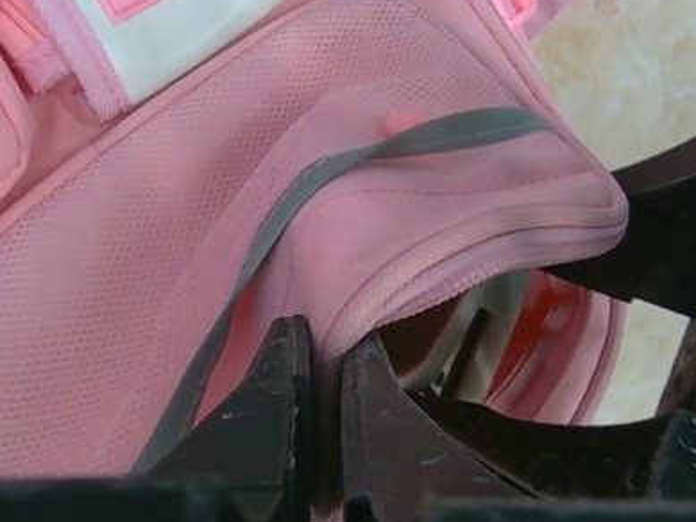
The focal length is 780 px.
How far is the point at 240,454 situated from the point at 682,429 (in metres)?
0.09

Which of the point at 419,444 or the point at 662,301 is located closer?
the point at 419,444

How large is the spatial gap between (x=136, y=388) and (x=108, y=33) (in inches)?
3.90

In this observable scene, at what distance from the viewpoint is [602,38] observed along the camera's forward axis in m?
0.42

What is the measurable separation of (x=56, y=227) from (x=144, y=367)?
45 mm

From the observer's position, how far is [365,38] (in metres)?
0.25

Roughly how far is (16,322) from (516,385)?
157mm

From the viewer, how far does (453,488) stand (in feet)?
0.25

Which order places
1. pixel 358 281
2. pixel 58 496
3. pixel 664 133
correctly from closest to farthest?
pixel 58 496, pixel 358 281, pixel 664 133

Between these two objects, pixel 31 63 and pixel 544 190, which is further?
pixel 31 63

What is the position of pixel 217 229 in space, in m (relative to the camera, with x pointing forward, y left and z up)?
(0.212, 0.036, 0.009)

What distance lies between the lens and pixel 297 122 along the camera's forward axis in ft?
0.70

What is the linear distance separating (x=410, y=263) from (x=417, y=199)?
0.98 inches

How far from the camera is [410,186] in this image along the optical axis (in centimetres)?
16.2

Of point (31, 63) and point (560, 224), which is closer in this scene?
point (560, 224)

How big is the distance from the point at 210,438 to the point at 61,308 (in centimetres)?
13.0

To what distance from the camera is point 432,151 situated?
0.18m

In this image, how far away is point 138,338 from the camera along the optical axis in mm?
212

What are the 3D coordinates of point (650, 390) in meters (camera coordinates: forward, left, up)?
(0.422, -0.163, -0.070)

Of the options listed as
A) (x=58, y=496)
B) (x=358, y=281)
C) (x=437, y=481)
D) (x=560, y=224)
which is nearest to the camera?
(x=58, y=496)

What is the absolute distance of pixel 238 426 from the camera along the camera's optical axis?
94 mm

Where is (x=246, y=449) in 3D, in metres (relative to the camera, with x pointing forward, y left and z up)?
(0.087, 0.012, -0.021)

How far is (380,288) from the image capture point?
0.13 metres
